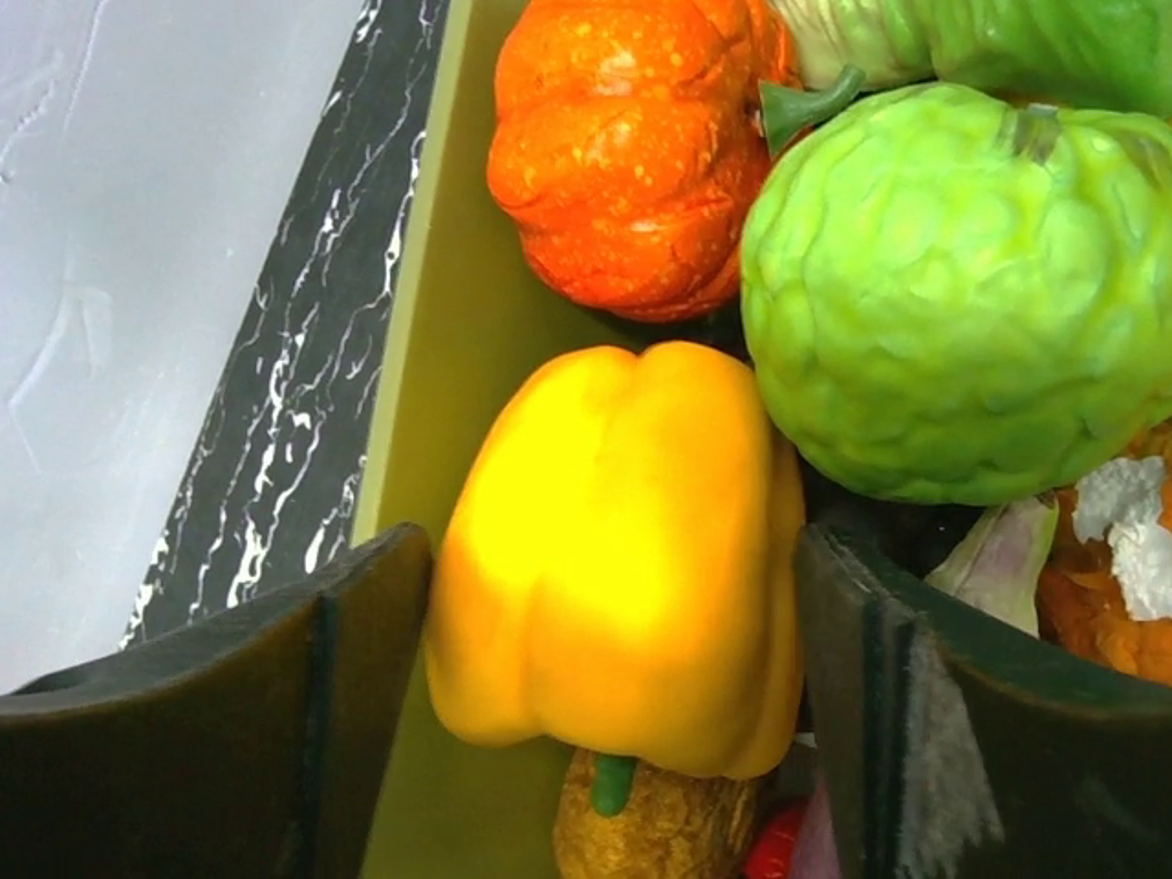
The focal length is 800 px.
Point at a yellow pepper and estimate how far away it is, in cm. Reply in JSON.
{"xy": [612, 645], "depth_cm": 12.3}
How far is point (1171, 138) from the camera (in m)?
0.11
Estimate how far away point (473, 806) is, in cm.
17.4
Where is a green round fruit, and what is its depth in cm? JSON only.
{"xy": [991, 248], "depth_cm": 10.3}
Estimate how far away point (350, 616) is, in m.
0.11
